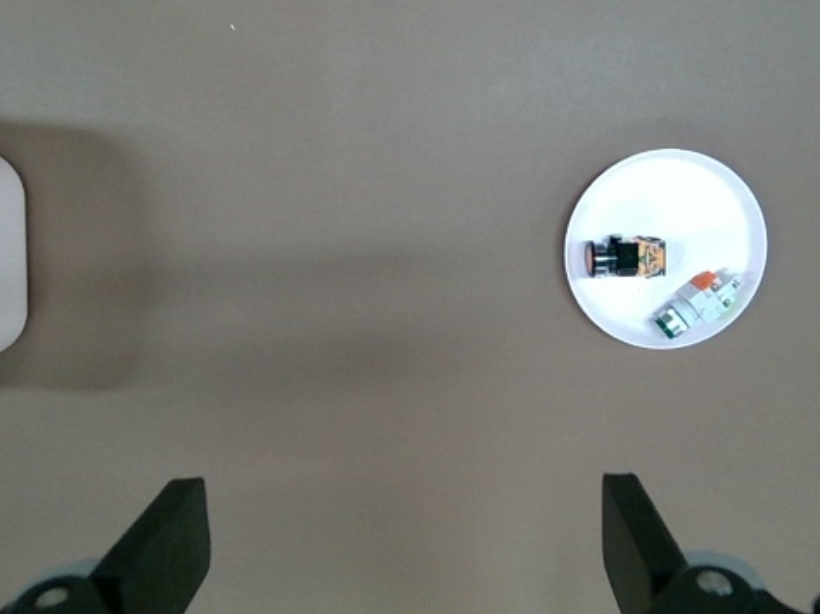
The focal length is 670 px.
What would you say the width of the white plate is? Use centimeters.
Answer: 18.7 centimeters
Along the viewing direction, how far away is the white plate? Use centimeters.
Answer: 61.9 centimeters
